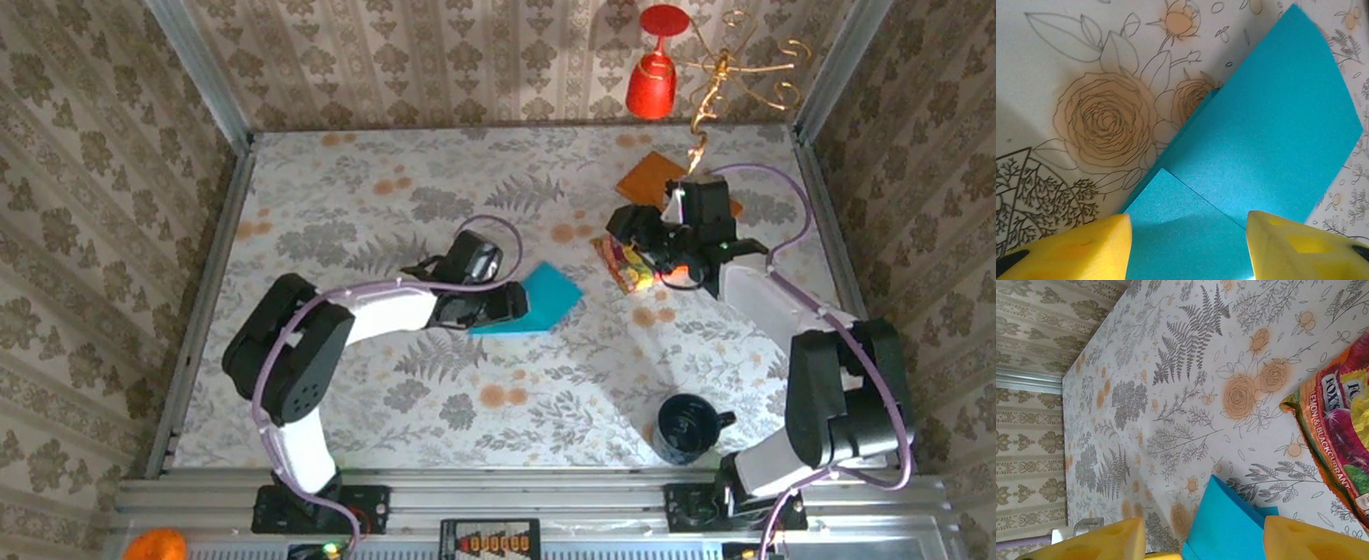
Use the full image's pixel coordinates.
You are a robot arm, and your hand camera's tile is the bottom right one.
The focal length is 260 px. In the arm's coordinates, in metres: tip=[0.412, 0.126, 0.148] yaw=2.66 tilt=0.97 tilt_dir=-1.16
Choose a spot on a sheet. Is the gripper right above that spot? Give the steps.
Sheet: at (1236, 536)
Spot straight below the gripper: (1328, 496)
Error right in the image ~ -0.090 m
Error up in the image ~ -0.047 m
Image right, in the arm's axes = (cos(yaw), sin(yaw)) = (cos(2.66), sin(2.66)) = (-0.886, 0.463)
Image up, in the arm's axes = (-sin(yaw), cos(yaw)) = (-0.463, -0.886)
Move = error right * image right + error up * image up = -0.090 * (-0.886, 0.463) + (-0.047) * (-0.463, -0.886) = (0.102, 0.000) m
New position = tip + move = (0.412, 0.126) + (0.102, 0.000) = (0.514, 0.126) m
Distance to move = sqrt(0.102**2 + 0.000**2) = 0.102 m
Lined up (within 0.02 m)? 0.102 >= 0.02, so no
